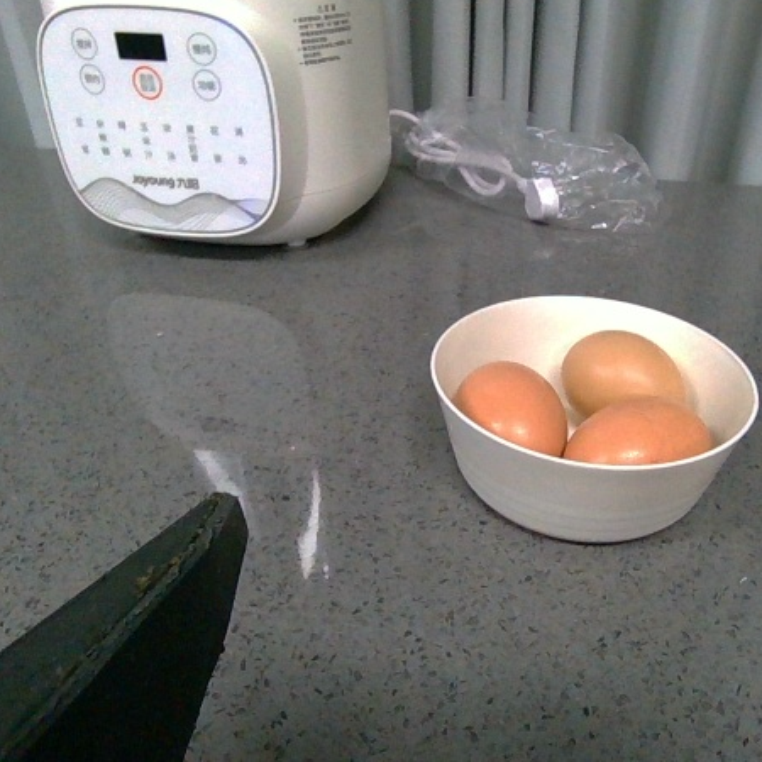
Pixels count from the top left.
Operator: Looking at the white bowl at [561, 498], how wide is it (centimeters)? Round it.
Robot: 10 cm
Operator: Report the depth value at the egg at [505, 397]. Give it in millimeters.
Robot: 246 mm
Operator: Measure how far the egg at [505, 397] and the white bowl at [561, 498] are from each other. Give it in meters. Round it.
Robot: 0.05 m
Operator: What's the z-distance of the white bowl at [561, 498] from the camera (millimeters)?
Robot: 216 mm
